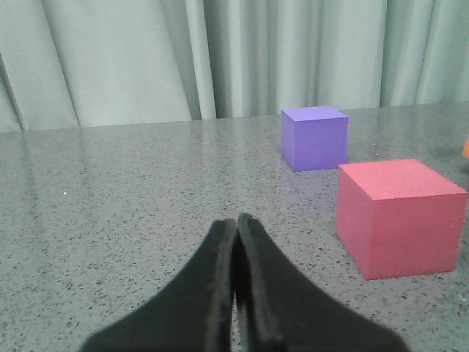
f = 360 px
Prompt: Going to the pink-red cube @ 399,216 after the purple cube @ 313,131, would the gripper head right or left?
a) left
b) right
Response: b

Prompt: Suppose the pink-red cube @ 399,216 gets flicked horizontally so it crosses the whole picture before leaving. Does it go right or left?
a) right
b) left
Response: b

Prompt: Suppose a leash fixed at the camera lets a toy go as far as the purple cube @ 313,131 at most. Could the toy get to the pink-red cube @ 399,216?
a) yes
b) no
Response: a

